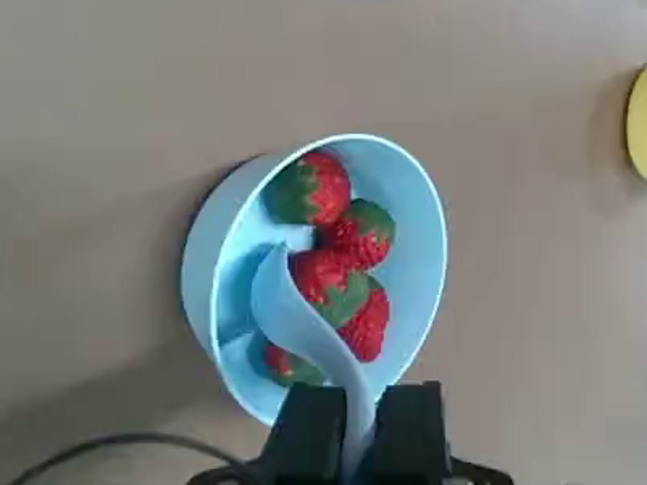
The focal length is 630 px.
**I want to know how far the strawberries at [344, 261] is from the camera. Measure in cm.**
The depth is 25.2 cm.

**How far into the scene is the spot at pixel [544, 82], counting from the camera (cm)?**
Somewhere near 39.4 cm.

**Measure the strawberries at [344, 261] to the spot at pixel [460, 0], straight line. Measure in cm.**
I get 17.5 cm.

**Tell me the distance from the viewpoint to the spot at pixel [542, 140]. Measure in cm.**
I'd say 40.3 cm.

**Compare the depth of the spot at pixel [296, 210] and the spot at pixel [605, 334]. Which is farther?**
The spot at pixel [605, 334] is more distant.

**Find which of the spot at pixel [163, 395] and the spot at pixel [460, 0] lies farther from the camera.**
It's the spot at pixel [460, 0].

